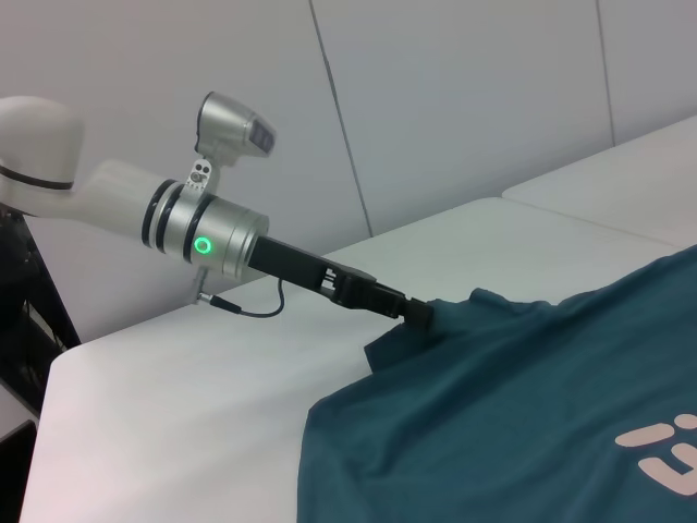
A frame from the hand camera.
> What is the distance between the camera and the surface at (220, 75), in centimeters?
It's roughly 79.7 cm from the lens.
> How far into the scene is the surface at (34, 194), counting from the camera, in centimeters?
I'd estimate 45.5 cm.
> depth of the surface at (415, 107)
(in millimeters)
Roughly 882 mm.
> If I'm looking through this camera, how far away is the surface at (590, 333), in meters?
It's 0.490 m away.
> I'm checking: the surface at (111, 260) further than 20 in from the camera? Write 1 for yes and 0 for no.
1
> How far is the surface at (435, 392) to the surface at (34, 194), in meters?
Just about 0.311 m.
